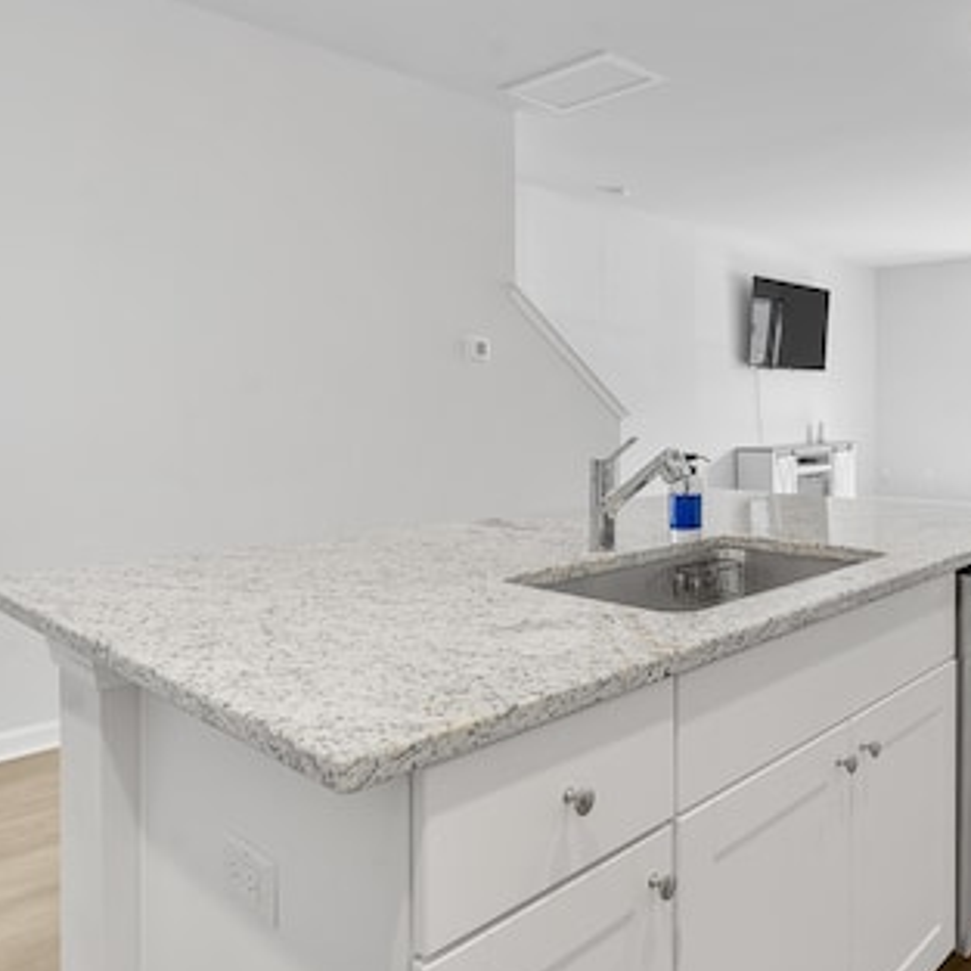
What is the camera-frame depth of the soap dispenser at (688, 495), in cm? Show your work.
Opposite edges: (686, 452), (685, 535)
True size across the line of sight ≈ 18.6 cm
Size in the image = sqrt((686 - 685)^2 + (535 - 452)^2) = 83 px
Focal length ≈ 950 px
Depth = focal length * true size / size in the image = 950 * 18.6 / 83 = 212.9 cm
